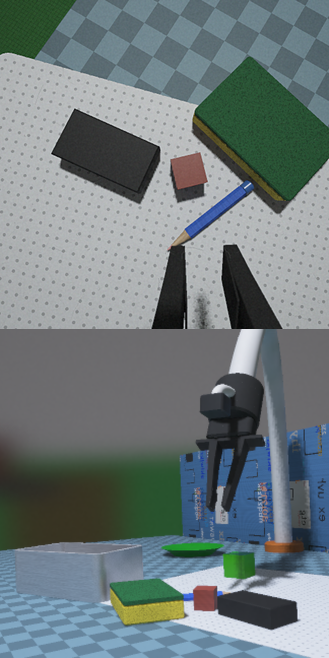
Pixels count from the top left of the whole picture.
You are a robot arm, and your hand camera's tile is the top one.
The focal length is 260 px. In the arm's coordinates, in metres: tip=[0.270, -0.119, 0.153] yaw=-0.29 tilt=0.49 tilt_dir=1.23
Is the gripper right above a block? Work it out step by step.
Block: at (188, 170)
Spot straight below the gripper: (187, 229)
Gap right in the image: about 0.002 m
Gap up in the image: about 0.047 m
Image right, in the arm's axes = (cos(yaw), sin(yaw)) = (cos(-0.29), sin(-0.29)) = (0.958, -0.286)
Image up, in the arm's axes = (-sin(yaw), cos(yaw)) = (0.286, 0.958)
Move = gap right * image right + gap up * image up = 0.002 * (0.958, -0.286) + 0.047 * (0.286, 0.958) = (0.015, 0.044) m
New position = tip + move = (0.270, -0.119) + (0.015, 0.044) = (0.285, -0.075) m
Distance to move = sqrt(0.015^2 + 0.044^2) = 0.046 m
Lined up (within 0.02 m)? 0.046 >= 0.02, so no
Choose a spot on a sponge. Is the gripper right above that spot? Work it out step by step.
Sponge: at (266, 130)
Spot straight below the gripper: (187, 229)
Gap right in the image: about 0.065 m
Gap up in the image: about 0.080 m
Image right, in the arm's axes = (cos(yaw), sin(yaw)) = (cos(-0.29), sin(-0.29)) = (0.958, -0.286)
Image up, in the arm's axes = (-sin(yaw), cos(yaw)) = (0.286, 0.958)
Move = gap right * image right + gap up * image up = 0.065 * (0.958, -0.286) + 0.080 * (0.286, 0.958) = (0.085, 0.058) m
New position = tip + move = (0.270, -0.119) + (0.085, 0.058) = (0.355, -0.061) m
Distance to move = sqrt(0.085^2 + 0.058^2) = 0.103 m
Lined up (within 0.02 m)? 0.103 >= 0.02, so no
